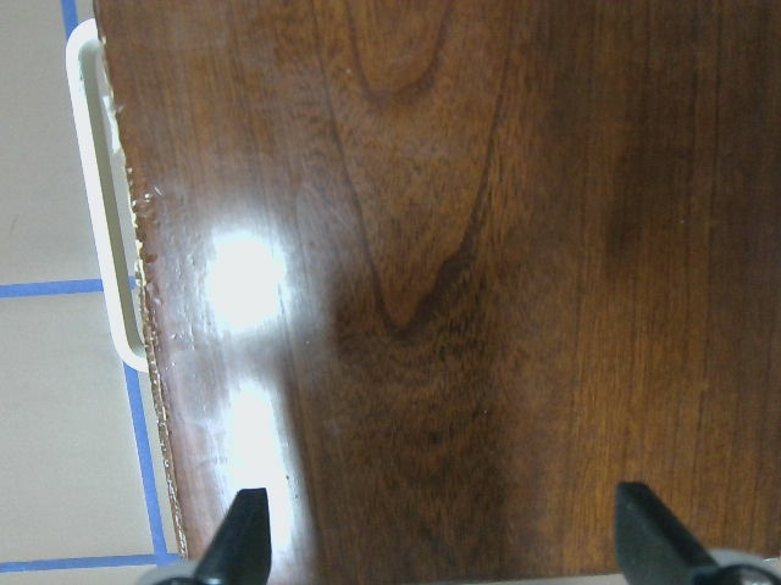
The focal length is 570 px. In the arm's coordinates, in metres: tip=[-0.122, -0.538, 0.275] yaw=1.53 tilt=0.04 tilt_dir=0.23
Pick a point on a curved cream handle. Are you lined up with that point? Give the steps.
Curved cream handle: at (82, 51)
Where the gripper would land: (423, 407)
Error right in the picture ≈ -0.149 m
Error up in the picture ≈ 0.154 m
Picture right, in the arm's axes = (cos(yaw), sin(yaw)) = (cos(1.53), sin(1.53)) = (0.041, 0.999)
Picture up, in the arm's axes = (-sin(yaw), cos(yaw)) = (-0.999, 0.041)
Move = error right × picture right + error up × picture up = -0.149 × (0.041, 0.999) + 0.154 × (-0.999, 0.041) = (-0.160, -0.143) m
Target = tip + move = (-0.122, -0.538) + (-0.160, -0.143) = (-0.282, -0.681) m
Length of the move = √((-0.160)² + (-0.143)²) = 0.215 m
Lined up (within 0.02 m)? 0.215 ≥ 0.02, so no
